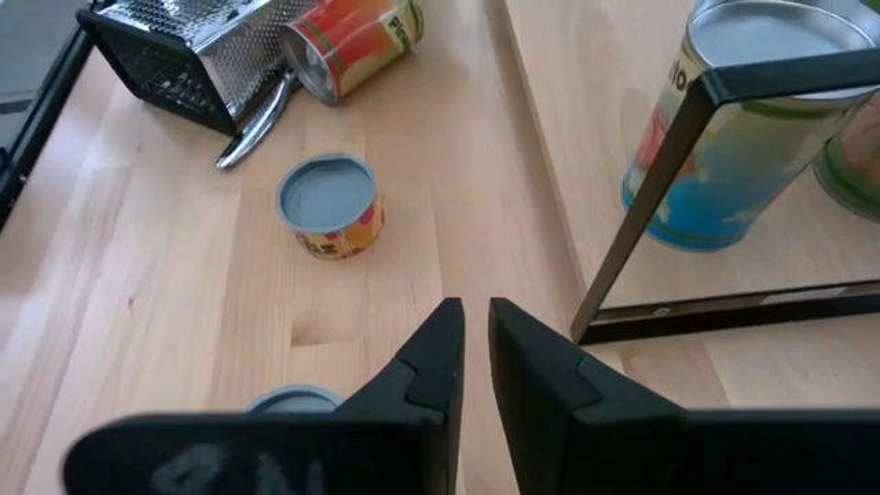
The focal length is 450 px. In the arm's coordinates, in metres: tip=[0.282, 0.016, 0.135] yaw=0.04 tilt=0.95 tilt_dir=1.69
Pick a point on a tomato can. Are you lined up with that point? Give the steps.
Tomato can: at (327, 204)
Where the gripper would land, going straight down: (489, 442)
Error right in the image ≈ -0.095 m
Error up in the image ≈ 0.138 m
Image right, in the arm's axes = (cos(yaw), sin(yaw)) = (cos(0.04), sin(0.04)) = (0.999, 0.040)
Image up, in the arm's axes = (-sin(yaw), cos(yaw)) = (-0.040, 0.999)
Move = error right × image right + error up × image up = -0.095 × (0.999, 0.040) + 0.138 × (-0.040, 0.999) = (-0.100, 0.134) m
New position = tip + move = (0.282, 0.016) + (-0.100, 0.134) = (0.182, 0.150) m
Distance to move = √((-0.100)² + 0.134²) = 0.167 m
Lined up (within 0.02 m)? 0.167 ≥ 0.02, so no
